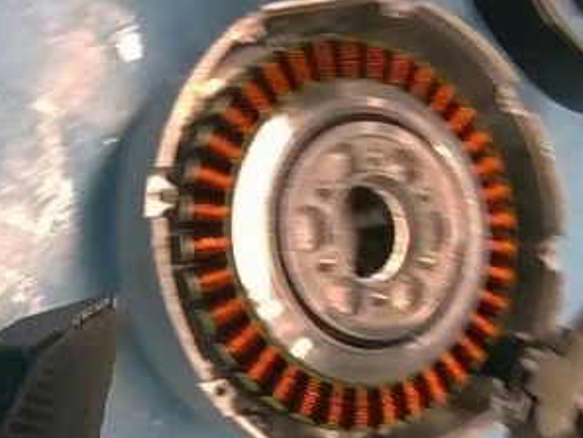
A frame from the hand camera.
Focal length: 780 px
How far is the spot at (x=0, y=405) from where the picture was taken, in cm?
approx. 6.9 cm
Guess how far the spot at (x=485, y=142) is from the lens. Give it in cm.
approx. 17.0 cm
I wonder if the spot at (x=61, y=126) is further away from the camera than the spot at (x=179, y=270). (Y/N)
Y
